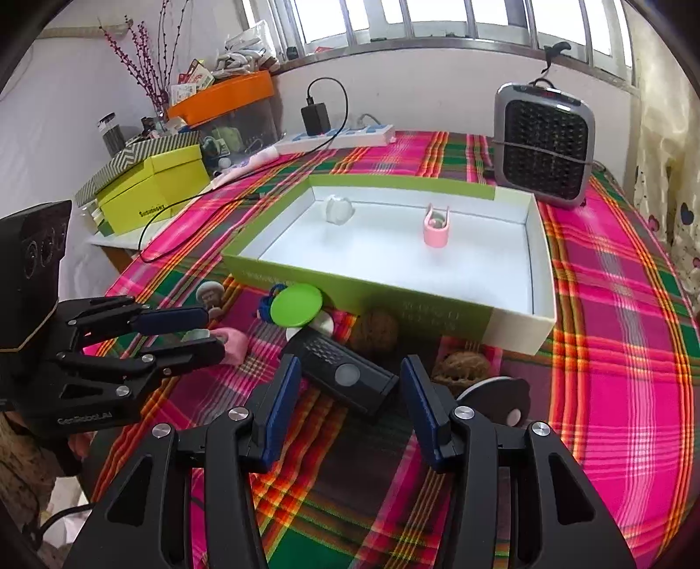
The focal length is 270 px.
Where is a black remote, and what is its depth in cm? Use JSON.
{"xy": [346, 376], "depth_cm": 13.2}
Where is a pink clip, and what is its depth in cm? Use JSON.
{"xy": [436, 226], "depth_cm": 21.8}
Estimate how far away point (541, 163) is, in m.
0.200
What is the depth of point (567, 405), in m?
0.106
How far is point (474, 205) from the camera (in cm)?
22.6
